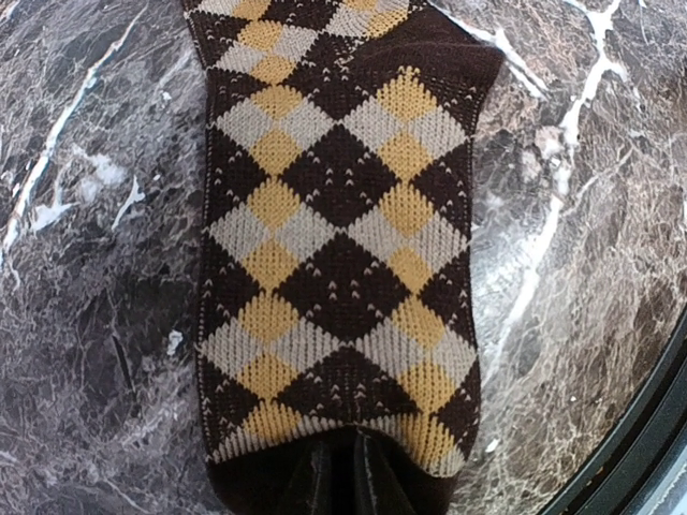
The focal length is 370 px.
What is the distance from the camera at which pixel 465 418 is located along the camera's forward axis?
97 mm

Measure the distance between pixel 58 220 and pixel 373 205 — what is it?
105 millimetres

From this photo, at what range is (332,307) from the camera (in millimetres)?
97

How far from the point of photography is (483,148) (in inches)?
4.24

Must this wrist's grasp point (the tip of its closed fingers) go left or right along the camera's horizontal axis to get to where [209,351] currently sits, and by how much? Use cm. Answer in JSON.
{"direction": "left", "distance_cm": 3.8}

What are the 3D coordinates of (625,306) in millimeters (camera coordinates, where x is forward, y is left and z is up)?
(106, -108, -18)

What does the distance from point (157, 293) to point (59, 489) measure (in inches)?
3.74

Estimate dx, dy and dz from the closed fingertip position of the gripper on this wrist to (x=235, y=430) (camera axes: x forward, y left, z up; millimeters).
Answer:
(3, 31, 5)

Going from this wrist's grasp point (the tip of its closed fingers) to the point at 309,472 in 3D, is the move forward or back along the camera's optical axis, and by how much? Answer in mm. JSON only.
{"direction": "back", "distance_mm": 20}

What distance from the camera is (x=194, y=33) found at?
107mm

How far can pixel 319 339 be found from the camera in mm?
97

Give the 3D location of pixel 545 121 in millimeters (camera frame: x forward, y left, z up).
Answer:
(109, -75, 48)

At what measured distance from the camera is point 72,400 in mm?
97

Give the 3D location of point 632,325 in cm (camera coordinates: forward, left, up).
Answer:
(10.6, -11.3, -2.5)

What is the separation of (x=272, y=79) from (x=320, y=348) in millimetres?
80

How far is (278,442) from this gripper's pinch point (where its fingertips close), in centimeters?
1.9

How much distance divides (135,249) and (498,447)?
0.432 feet

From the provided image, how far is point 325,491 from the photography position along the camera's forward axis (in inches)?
2.71

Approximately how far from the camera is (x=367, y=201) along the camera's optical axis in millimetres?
99

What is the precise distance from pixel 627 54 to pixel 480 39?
85 mm

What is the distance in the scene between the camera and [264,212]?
9.9 centimetres
